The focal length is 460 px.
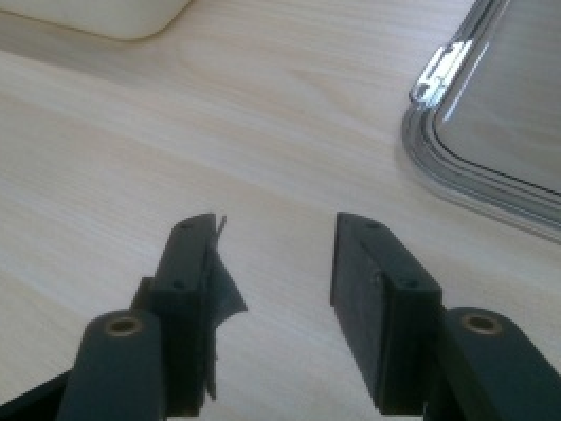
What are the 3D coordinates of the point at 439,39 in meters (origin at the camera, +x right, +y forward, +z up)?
(0.076, 0.234, 0.083)

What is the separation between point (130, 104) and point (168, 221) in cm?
7.6

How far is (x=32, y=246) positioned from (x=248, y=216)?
0.092 meters

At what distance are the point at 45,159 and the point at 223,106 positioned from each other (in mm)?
89

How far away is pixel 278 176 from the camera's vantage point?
0.194 metres

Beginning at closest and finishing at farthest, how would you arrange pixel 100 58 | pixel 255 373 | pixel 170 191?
1. pixel 255 373
2. pixel 170 191
3. pixel 100 58

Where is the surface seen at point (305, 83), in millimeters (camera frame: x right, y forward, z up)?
(11, 224, 61)

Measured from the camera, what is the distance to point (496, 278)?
16.4 cm

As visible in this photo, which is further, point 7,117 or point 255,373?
point 7,117

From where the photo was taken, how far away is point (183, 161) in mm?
203

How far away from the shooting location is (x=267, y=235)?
0.587 ft

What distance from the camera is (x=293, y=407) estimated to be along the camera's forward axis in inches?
5.67

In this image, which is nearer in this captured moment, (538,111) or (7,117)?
(538,111)

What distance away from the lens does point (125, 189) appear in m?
0.196

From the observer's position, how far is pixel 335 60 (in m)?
0.231

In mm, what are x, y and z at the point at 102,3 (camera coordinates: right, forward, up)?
(-93, 233, 108)

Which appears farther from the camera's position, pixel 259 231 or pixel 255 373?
pixel 259 231

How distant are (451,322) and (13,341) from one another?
15.7 centimetres

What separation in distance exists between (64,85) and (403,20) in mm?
181

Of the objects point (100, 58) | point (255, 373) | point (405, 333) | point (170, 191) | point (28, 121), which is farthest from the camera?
point (100, 58)

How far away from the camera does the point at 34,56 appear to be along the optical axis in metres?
0.255

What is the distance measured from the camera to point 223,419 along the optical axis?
14.3 cm

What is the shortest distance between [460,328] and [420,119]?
0.150 meters
